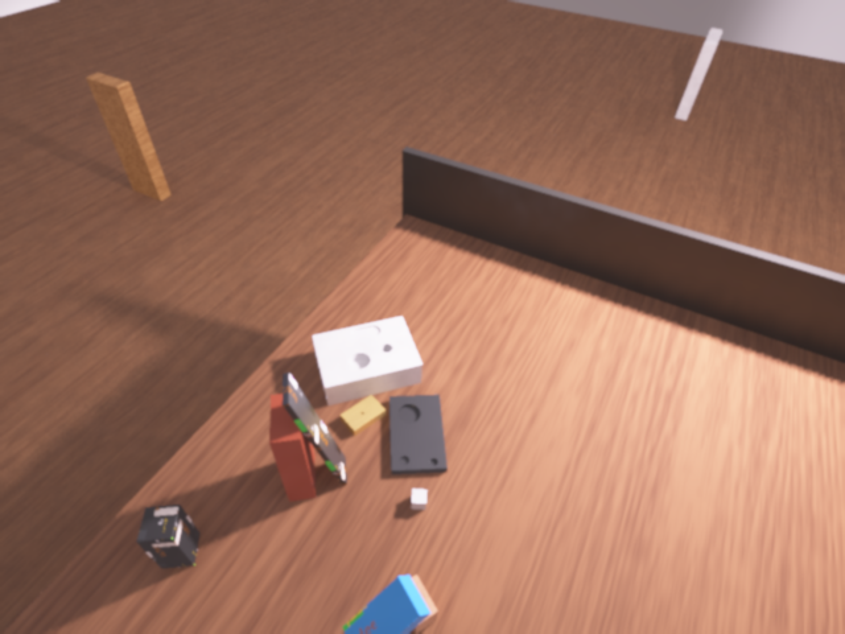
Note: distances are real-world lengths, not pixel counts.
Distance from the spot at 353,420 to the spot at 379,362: 0.103 meters
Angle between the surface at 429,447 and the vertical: 90 deg
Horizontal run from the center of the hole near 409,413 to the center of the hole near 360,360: 0.112 meters
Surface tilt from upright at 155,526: 90 deg
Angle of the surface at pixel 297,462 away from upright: 0 deg
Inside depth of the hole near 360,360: 0.015 meters
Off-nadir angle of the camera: 44 deg
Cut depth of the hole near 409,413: 0.006 meters
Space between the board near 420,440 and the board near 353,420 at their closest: 0.007 meters
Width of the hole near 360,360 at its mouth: 0.035 meters
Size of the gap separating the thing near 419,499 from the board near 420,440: 0.033 meters
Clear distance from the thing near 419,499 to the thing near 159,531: 0.287 meters
